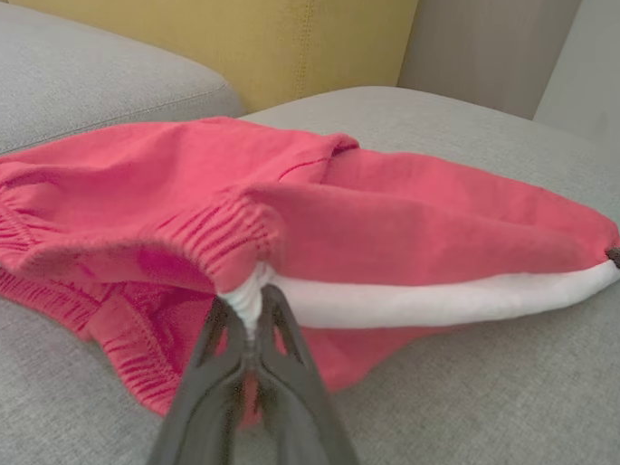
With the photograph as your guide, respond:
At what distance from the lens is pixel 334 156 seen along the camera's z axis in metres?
0.228

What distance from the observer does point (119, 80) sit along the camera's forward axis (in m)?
0.542

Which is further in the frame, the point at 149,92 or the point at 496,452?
the point at 149,92

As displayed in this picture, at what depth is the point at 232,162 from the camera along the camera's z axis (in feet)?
0.706

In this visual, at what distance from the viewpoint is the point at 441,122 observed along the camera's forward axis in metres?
0.464

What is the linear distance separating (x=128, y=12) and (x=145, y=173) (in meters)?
0.800

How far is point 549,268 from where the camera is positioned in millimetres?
229

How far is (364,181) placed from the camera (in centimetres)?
22.9

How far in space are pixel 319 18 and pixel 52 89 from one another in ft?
1.192

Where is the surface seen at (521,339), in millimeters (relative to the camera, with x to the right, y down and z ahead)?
(96, 50, 213)

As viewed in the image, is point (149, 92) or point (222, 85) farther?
point (222, 85)

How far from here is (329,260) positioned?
140 mm

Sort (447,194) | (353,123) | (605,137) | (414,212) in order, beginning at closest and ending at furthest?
(414,212) < (447,194) < (353,123) < (605,137)

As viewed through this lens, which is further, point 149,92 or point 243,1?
point 243,1

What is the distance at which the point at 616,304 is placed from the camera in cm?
25.4

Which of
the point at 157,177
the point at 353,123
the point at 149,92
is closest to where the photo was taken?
the point at 157,177

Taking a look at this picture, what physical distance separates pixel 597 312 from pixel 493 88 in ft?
2.152

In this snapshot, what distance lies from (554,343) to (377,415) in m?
0.103

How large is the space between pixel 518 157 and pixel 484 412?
0.930 ft

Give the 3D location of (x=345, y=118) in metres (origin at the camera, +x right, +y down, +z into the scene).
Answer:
(0.032, -0.109, 0.443)

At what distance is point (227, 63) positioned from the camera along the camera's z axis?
2.335ft

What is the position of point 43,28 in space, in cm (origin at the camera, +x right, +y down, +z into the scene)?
(-43.5, -33.8, 69.0)

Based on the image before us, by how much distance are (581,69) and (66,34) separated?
0.956 m
